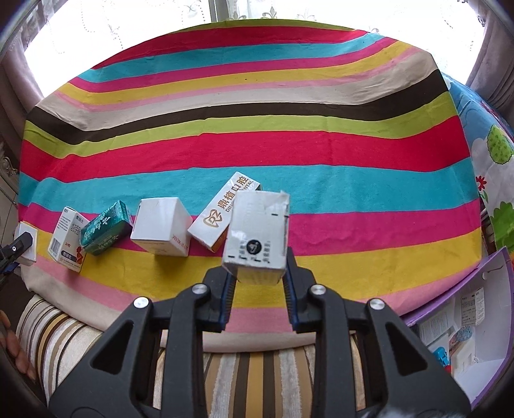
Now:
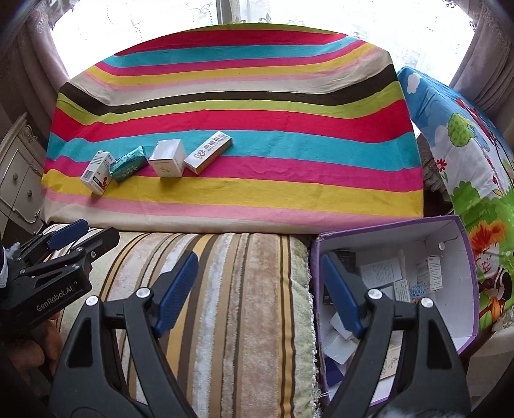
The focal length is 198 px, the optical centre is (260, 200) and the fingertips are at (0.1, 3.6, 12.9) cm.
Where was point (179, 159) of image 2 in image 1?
[180, 231]
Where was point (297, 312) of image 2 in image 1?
out of view
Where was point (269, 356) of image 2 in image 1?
out of view
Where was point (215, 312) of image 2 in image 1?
out of view
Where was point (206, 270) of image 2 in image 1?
out of view
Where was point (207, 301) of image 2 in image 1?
out of view
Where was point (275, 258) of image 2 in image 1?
[361, 384]
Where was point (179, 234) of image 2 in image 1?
[210, 356]
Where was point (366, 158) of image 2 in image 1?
[430, 196]
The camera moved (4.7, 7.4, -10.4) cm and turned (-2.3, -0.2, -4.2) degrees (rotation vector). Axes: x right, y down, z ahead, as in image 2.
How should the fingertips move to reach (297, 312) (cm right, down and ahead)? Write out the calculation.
Match in image 1: out of view, so can't triangulate
Depth ~ 14.9 cm
Right of the camera ~ 3.2 cm
Down from the camera ~ 9.7 cm
Offset = (right, down, depth) - fingertips = (3.2, 9.7, 14.9) - (0.1, 3.6, 12.9) = (3.1, 6.1, 2.0) cm
Would closing now pinch that exact spot? no
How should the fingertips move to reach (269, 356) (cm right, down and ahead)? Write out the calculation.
Match in image 1: out of view, so can't triangulate
Depth ~ 11.1 cm
Right of the camera ~ 0.7 cm
Down from the camera ~ 11.3 cm
Offset = (right, down, depth) - fingertips = (0.7, 11.3, 11.1) - (0.1, 3.6, 12.9) = (0.6, 7.7, -1.8) cm
Would closing now pinch that exact spot? no
